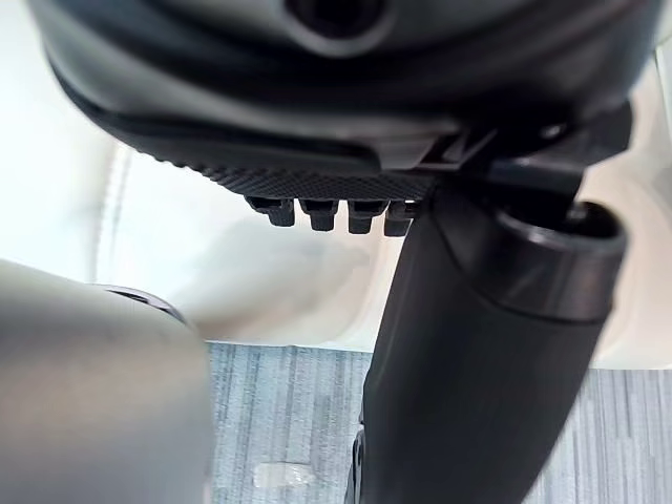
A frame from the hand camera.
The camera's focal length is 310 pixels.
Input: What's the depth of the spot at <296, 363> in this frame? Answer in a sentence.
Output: Looking through the camera, the spot at <296, 363> is about 0.604 m away.
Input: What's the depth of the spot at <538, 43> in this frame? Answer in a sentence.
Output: Looking through the camera, the spot at <538, 43> is about 0.036 m away.
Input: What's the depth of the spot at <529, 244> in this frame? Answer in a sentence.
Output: Looking through the camera, the spot at <529, 244> is about 0.045 m away.
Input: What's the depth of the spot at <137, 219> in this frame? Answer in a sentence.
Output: Looking through the camera, the spot at <137, 219> is about 0.196 m away.
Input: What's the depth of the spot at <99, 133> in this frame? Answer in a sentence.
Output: Looking through the camera, the spot at <99, 133> is about 0.175 m away.
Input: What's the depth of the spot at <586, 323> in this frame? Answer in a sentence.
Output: Looking through the camera, the spot at <586, 323> is about 0.048 m away.
